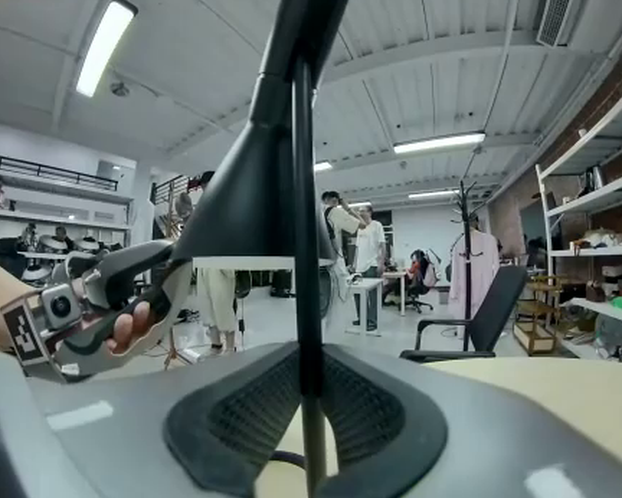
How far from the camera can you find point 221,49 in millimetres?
1473

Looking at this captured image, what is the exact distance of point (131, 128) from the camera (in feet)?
8.009

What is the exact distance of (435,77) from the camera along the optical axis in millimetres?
1714

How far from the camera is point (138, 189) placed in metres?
2.972

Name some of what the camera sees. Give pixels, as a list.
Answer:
- stem (305, 307)

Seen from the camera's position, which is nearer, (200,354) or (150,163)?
(200,354)

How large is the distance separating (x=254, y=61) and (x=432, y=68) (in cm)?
178.4

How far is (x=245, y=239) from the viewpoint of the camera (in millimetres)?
117

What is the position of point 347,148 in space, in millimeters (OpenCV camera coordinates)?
(645, -1758, 3559)

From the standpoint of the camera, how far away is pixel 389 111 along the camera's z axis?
8.008 ft

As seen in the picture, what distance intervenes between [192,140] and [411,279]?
453.6 centimetres

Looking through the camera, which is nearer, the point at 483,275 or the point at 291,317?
the point at 483,275

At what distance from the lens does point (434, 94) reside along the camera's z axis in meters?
1.987

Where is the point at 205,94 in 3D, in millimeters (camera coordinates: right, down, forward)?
(-1249, -1806, 2059)

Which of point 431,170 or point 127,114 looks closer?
point 127,114

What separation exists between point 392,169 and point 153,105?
430.1cm

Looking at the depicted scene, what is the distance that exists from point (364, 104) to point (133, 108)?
300.4 cm

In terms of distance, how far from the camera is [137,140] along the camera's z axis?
2.770 metres
